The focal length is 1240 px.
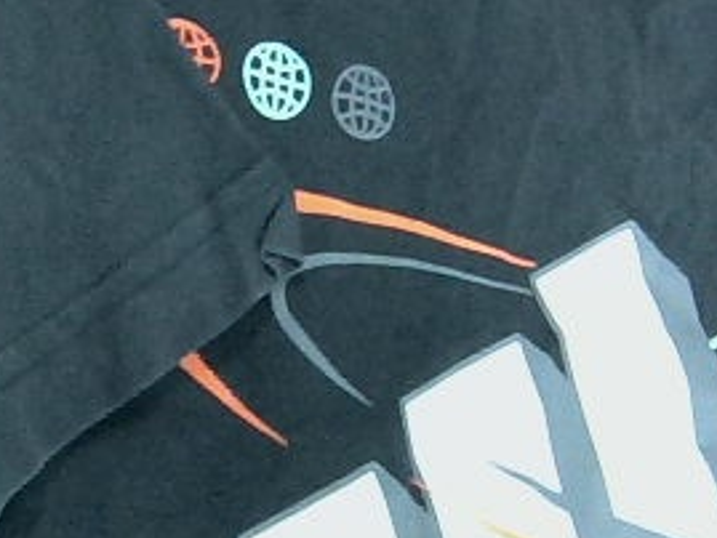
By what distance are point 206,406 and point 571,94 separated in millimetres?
133

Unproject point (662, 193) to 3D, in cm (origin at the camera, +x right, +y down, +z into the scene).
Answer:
(7.8, -1.9, 34.1)

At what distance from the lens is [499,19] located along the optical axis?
323mm

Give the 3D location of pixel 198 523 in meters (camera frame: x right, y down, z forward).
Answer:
(-0.033, 0.053, 0.252)

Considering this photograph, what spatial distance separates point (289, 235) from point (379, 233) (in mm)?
28

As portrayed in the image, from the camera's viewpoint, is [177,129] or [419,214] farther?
[419,214]

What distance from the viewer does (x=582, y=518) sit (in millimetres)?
299

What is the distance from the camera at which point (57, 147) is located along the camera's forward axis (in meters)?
0.246

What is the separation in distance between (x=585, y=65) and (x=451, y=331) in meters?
0.085

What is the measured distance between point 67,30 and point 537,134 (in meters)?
0.126

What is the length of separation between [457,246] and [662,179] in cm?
7.0

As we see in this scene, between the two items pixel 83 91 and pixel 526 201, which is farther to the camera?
pixel 526 201

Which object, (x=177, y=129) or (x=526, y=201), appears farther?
(x=526, y=201)

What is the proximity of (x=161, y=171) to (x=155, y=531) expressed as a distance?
0.075 metres

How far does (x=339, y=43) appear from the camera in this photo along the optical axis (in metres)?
0.298

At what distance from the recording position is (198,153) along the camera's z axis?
0.267 m

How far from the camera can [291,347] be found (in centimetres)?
27.3

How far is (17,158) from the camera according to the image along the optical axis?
0.787ft

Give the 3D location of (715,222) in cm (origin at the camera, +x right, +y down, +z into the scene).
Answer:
(9.4, -1.2, 34.8)

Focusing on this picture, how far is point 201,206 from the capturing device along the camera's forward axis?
263mm

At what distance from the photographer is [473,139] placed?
0.313 meters
